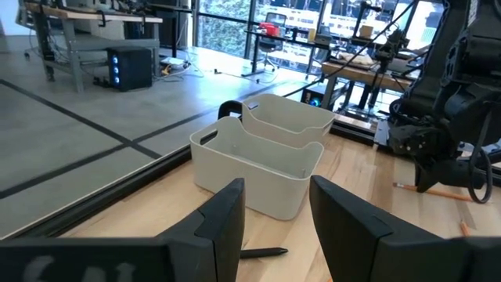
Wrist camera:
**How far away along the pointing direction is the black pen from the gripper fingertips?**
15.2 centimeters

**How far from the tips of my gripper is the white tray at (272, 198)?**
25.3 centimeters

